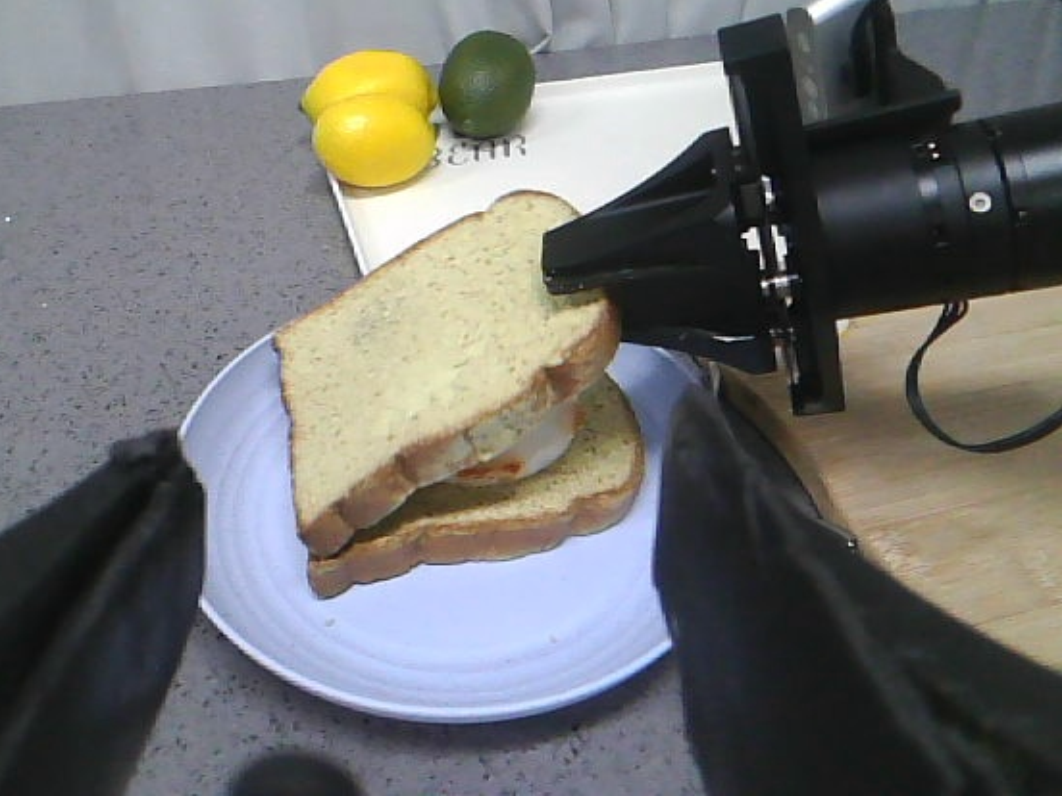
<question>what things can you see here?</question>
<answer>sandwich, plate, lemons, dark green fruit, white tray, wooden board, robot grippers</answer>
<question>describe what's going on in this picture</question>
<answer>a black robot gripper is at the top slice of a sandwich on a pale blue plate, with two yellow lemons, a green fruit and a white tray behind it on a speckled grey counter.</answer>
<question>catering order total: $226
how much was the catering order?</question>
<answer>the catering order came to $226.</answer>
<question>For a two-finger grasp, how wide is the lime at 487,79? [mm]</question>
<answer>64 mm</answer>
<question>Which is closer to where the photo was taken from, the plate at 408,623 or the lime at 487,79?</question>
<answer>The plate</answer>
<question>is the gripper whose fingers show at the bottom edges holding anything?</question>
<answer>no, its fingers are open with nothing gripped between them.</answer>
